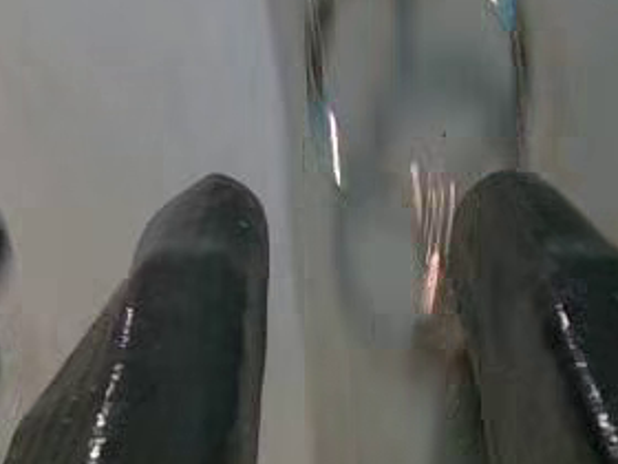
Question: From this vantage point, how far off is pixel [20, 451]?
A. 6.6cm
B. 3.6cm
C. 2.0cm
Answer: A. 6.6cm

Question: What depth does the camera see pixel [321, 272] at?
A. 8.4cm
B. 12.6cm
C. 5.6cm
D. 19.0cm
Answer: D. 19.0cm

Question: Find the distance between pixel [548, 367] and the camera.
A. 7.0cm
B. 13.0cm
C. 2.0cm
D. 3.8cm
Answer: A. 7.0cm

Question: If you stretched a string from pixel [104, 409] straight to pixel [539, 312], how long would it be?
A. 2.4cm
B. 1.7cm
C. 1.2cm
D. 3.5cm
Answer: D. 3.5cm

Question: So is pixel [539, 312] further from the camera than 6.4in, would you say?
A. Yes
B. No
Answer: B. No

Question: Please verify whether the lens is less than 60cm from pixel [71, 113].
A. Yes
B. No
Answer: A. Yes

